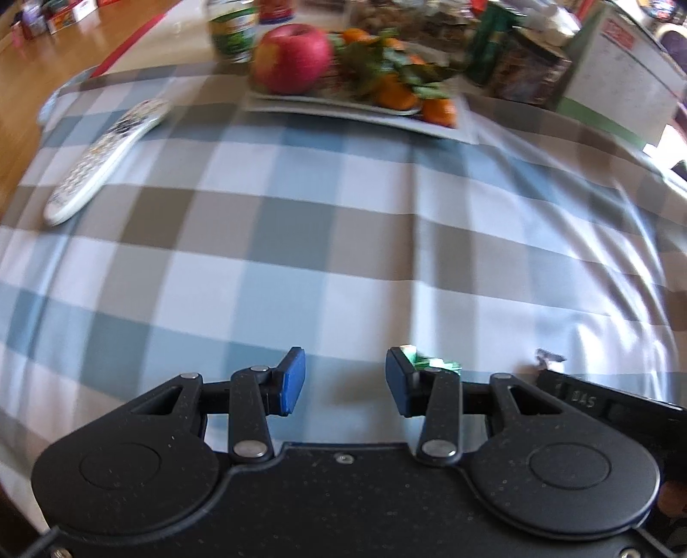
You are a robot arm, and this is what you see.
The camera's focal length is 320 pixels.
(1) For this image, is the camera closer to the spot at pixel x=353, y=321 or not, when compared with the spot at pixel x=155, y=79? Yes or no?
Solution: yes
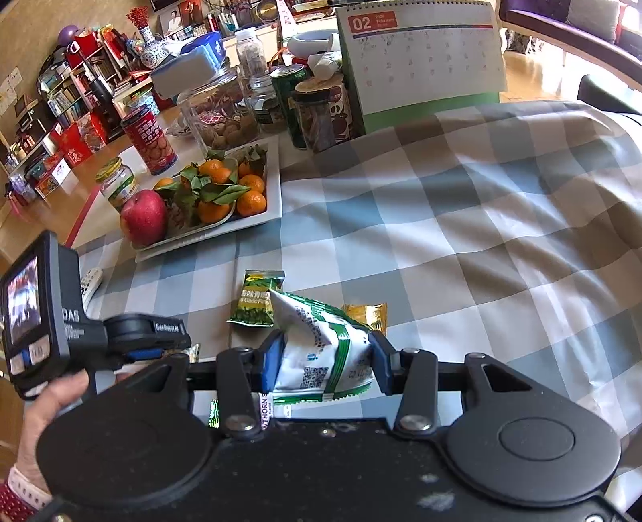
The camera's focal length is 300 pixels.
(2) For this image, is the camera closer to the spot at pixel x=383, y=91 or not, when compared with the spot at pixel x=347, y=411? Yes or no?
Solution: no
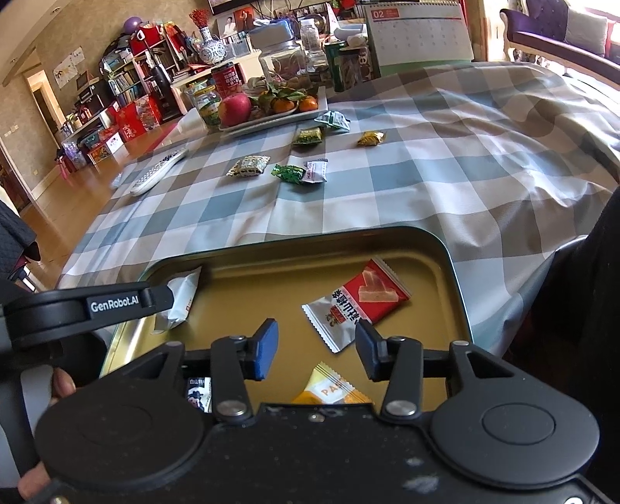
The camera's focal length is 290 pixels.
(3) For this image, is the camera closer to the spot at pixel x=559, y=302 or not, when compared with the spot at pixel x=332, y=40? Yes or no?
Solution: yes
